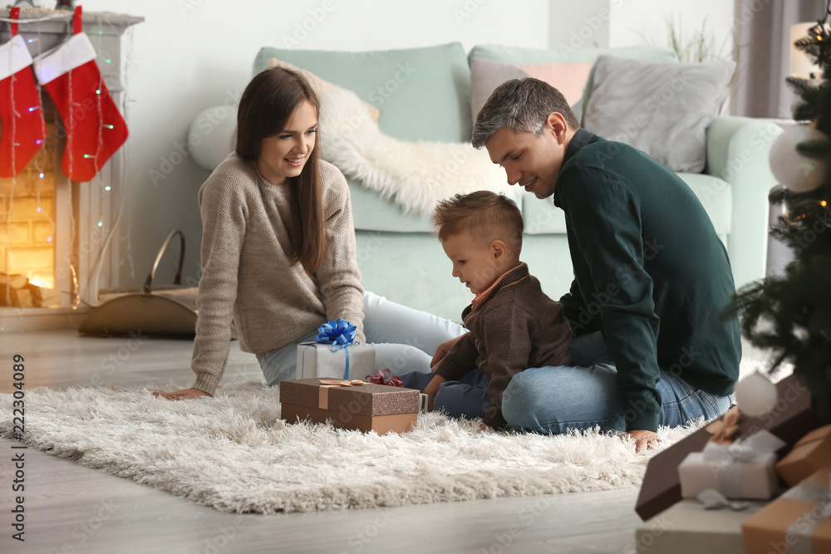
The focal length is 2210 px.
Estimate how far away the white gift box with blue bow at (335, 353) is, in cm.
413.7
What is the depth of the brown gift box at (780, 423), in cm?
338.8
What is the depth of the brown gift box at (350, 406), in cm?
388.8
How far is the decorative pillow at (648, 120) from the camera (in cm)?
551.1
